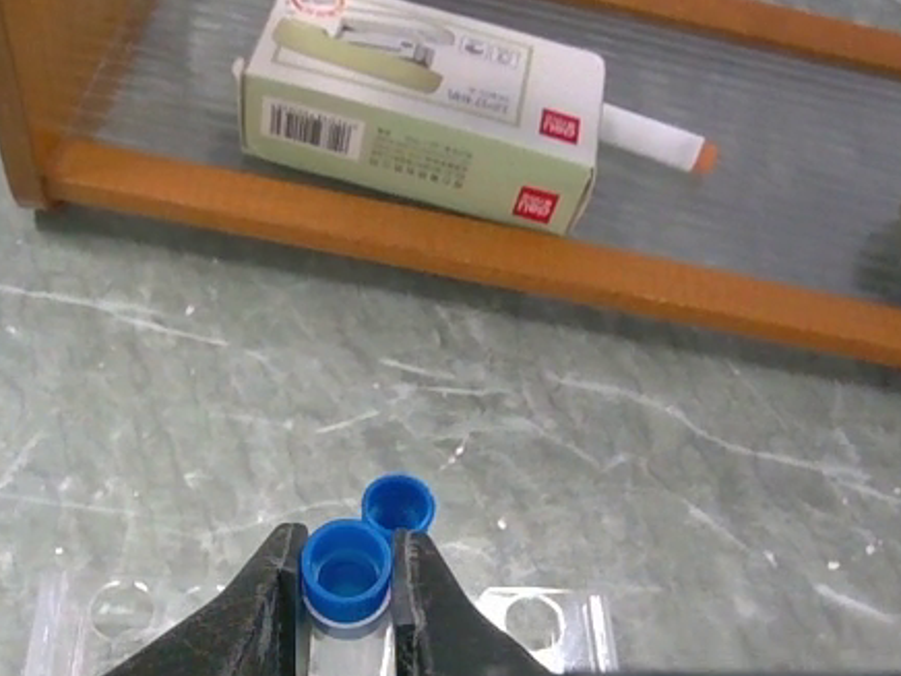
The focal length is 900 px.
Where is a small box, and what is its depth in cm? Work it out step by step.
Position in the image: (408, 100)
Opposite edges: (249, 56), (596, 152)
Size in pixels = √((596 − 249)² + (152 − 56)²) = 360 px
Actual size ≈ 11.0 cm
Distance from the camera = focal length × actual size / size in pixels = 900 × 11.0 / 360 = 27.5 cm
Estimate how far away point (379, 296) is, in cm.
30.1
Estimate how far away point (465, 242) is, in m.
0.29
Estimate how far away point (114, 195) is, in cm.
27.8
